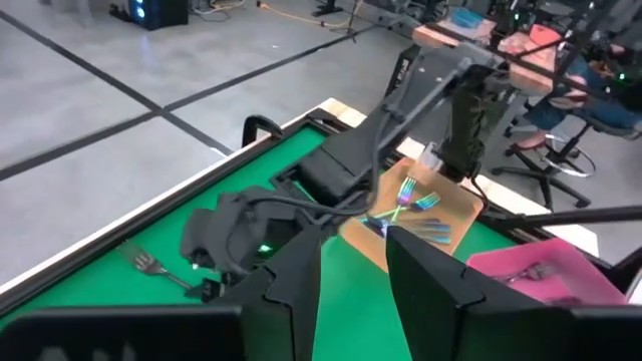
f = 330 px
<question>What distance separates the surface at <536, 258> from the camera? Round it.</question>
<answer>It's about 62 cm away.</answer>
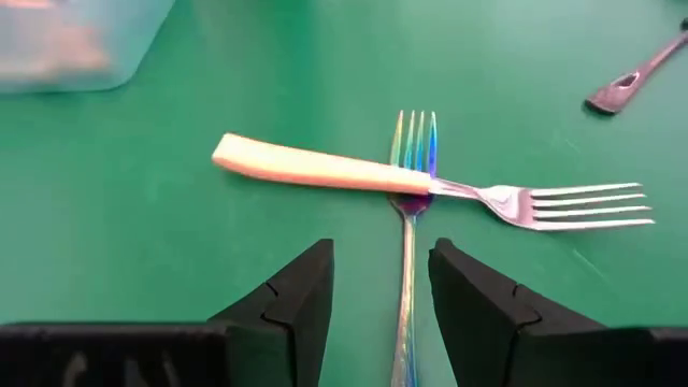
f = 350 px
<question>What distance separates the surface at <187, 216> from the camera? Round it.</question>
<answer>It's about 18 cm away.</answer>
